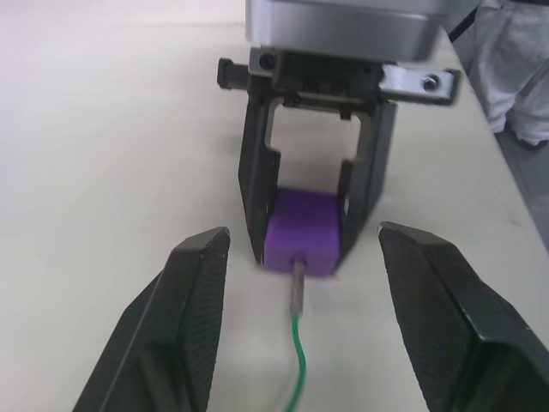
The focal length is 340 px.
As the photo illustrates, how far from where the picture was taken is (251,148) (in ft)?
0.436

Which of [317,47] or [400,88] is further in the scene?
[400,88]

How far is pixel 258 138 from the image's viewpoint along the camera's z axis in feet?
0.433

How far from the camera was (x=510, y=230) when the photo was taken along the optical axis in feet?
0.531

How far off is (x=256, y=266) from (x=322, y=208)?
0.039m

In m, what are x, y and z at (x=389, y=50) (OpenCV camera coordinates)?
(0.028, -0.037, 0.081)

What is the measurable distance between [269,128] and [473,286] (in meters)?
0.096

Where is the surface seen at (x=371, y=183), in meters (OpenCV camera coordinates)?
(0.037, -0.008, 0.130)

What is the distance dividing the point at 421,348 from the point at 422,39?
0.071m

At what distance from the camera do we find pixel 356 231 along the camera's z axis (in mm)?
134

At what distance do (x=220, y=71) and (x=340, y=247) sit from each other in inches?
3.47

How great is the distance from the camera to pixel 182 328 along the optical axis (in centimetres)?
5.9

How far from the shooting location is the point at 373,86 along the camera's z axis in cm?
11.9

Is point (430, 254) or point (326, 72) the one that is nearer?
point (430, 254)

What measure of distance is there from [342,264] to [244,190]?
0.181 feet

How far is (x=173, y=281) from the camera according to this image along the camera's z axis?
0.218 feet

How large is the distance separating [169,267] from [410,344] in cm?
5.8

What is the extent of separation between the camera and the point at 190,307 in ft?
0.205

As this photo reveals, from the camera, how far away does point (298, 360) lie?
121 millimetres

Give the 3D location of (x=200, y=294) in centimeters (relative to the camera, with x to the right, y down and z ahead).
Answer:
(-1.5, 1.8, 6.8)

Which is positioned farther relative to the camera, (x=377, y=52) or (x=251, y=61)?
(x=251, y=61)
